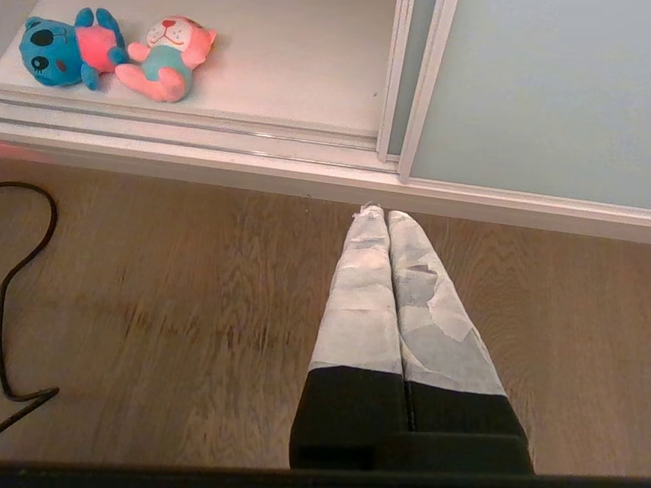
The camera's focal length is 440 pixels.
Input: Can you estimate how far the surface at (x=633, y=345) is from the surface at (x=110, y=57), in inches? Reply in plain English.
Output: The surface at (x=110, y=57) and the surface at (x=633, y=345) are 42.5in apart.
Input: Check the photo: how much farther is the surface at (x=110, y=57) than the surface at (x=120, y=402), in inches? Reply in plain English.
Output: Compared with the surface at (x=120, y=402), the surface at (x=110, y=57) is farther from the lens by 4.6in.
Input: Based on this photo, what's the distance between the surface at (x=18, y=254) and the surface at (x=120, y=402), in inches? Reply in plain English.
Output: The direct distance between the surface at (x=18, y=254) and the surface at (x=120, y=402) works out to 13.4in.
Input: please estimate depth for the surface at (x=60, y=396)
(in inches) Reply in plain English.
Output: The camera is separated from the surface at (x=60, y=396) by 27.6in.
